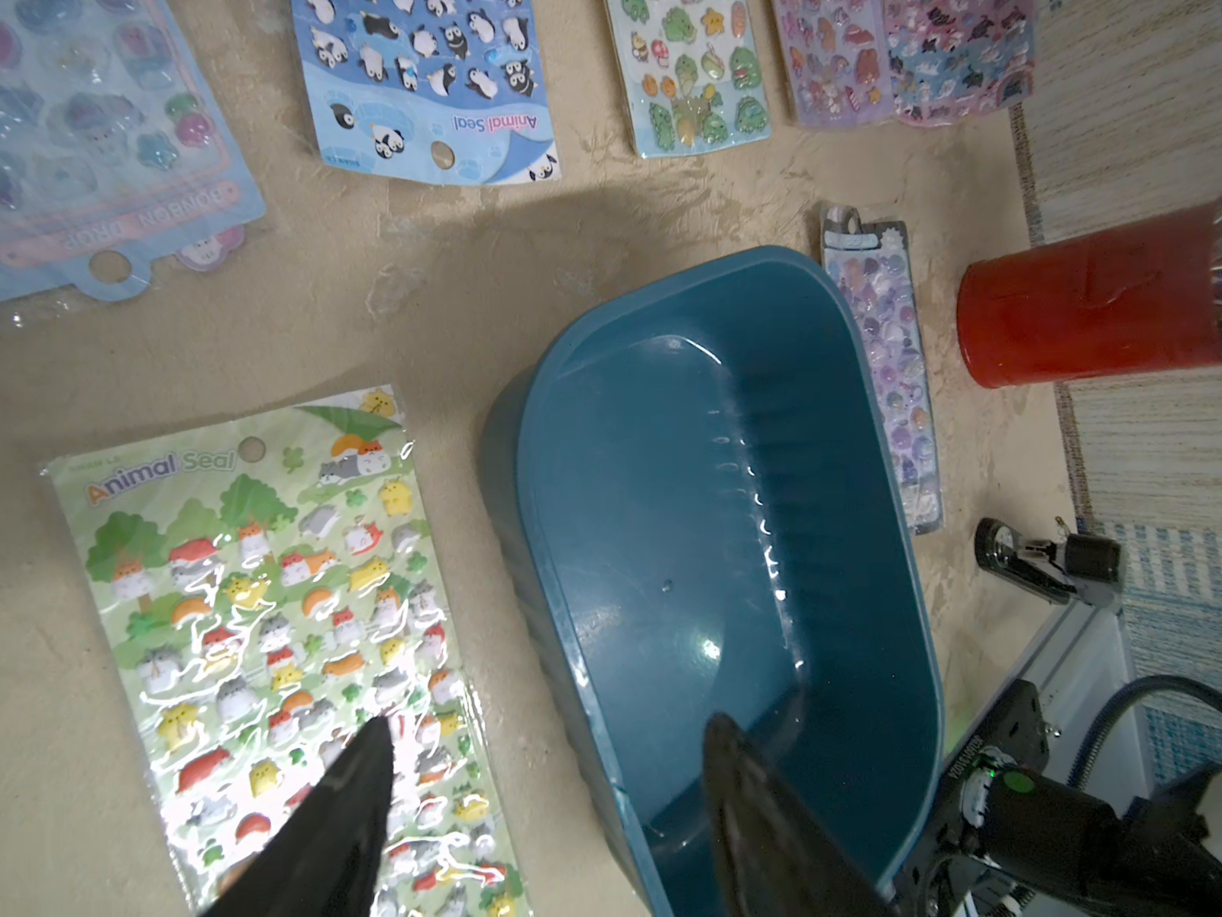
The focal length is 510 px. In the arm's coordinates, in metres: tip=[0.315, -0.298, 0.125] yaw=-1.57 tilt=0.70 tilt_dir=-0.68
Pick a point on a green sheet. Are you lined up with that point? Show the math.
Green sheet: pixel (272, 594)
Going straight down, the gripper lands at: (418, 608)
Offset right in the image ≈ -0.048 m
Offset up in the image ≈ 0.009 m
Image right, in the arm's axes = (cos(yaw), sin(yaw)) = (cos(-1.57), sin(-1.57)) = (0.001, -1.000)
Image up, in the arm's axes = (-sin(yaw), cos(yaw)) = (1.000, 0.001)
Move = offset right × image right + offset up × image up = -0.048 × (0.001, -1.000) + 0.009 × (1.000, 0.001) = (0.009, 0.048) m
Target = tip + move = (0.315, -0.298) + (0.009, 0.048) = (0.324, -0.250) m
Length of the move = √(0.009² + 0.048²) = 0.049 m
Lined up (within 0.02 m)? 0.049 ≥ 0.02, so no
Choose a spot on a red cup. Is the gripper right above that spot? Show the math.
Red cup: pixel (1081, 301)
Going straight down, the gripper lands at: (418, 608)
Offset right in the image ≈ 0.386 m
Offset up in the image ≈ 0.142 m
Image right, in the arm's axes = (cos(yaw), sin(yaw)) = (cos(-1.57), sin(-1.57)) = (0.001, -1.000)
Image up, in the arm's axes = (-sin(yaw), cos(yaw)) = (1.000, 0.001)
Move = offset right × image right + offset up × image up = 0.386 × (0.001, -1.000) + 0.142 × (1.000, 0.001) = (0.142, -0.386) m
Target = tip + move = (0.315, -0.298) + (0.142, -0.386) = (0.457, -0.684) m
Length of the move = √(0.142² + (-0.386)²) = 0.411 m
Lined up (within 0.02 m)? 0.411 ≥ 0.02, so no
